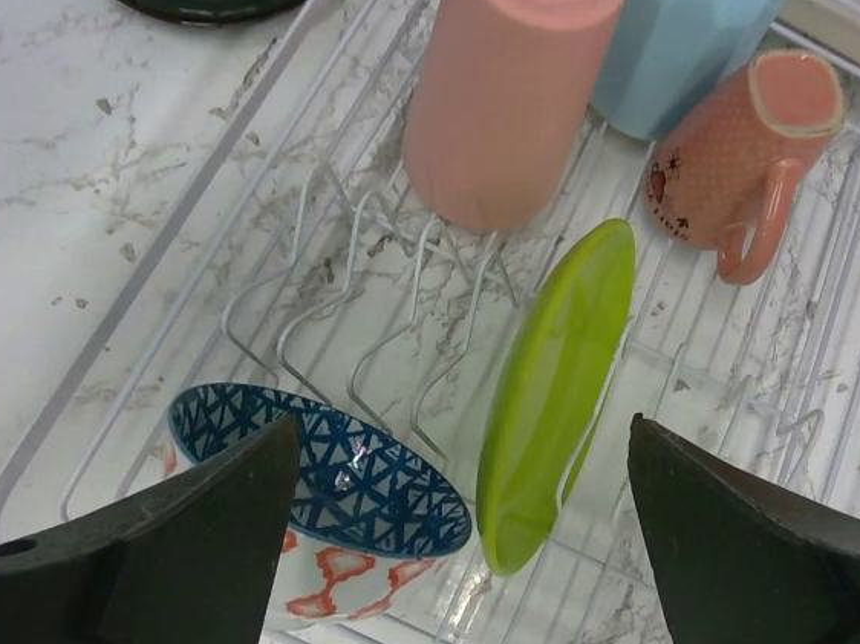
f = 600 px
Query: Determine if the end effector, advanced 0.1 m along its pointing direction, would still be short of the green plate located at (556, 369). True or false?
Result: false
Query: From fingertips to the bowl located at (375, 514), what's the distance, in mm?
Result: 132 mm
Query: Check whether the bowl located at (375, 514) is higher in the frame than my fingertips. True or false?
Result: false
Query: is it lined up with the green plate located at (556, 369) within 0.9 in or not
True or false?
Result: false
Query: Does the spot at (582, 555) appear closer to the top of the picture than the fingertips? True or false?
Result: false
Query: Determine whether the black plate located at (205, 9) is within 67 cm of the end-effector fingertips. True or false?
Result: true
